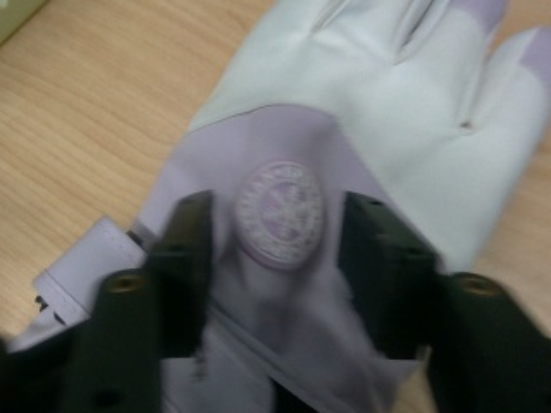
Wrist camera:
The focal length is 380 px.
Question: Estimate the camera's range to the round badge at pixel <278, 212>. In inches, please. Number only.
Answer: 4

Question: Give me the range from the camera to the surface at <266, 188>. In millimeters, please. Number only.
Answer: 94

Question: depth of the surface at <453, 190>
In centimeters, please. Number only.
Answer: 10

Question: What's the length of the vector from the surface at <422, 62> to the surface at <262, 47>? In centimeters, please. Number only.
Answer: 5

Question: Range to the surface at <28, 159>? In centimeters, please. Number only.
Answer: 19

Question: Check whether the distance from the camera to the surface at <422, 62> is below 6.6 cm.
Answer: No.

